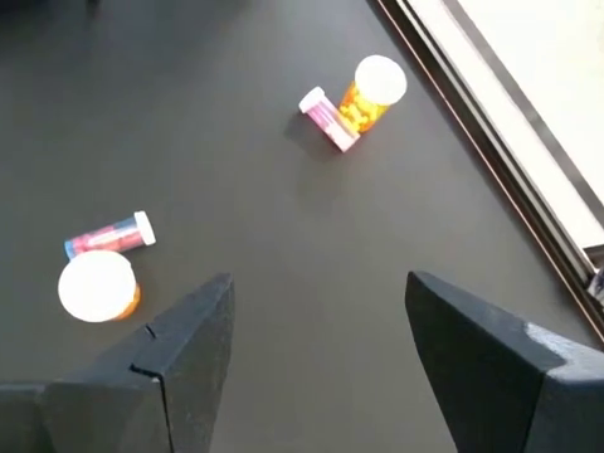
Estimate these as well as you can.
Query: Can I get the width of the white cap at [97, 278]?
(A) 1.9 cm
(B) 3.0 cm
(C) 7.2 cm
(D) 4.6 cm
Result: D
